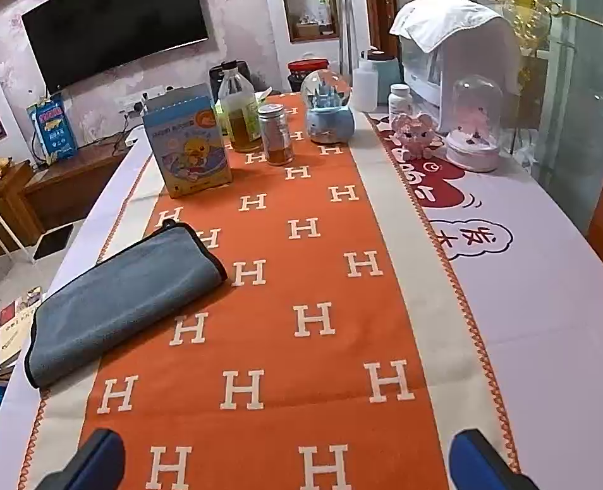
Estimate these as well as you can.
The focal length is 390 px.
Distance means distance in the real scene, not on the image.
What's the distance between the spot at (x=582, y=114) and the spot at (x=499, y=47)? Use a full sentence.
Between the spot at (x=582, y=114) and the spot at (x=499, y=47), the distance is 22.5 centimetres.
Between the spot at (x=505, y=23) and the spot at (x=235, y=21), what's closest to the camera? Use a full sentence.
Looking at the spot at (x=505, y=23) and the spot at (x=235, y=21), what sits nearer the lens is the spot at (x=505, y=23).
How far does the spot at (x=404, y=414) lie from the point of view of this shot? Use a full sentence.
From where the picture was taken, the spot at (x=404, y=414) is about 32.5 centimetres away.
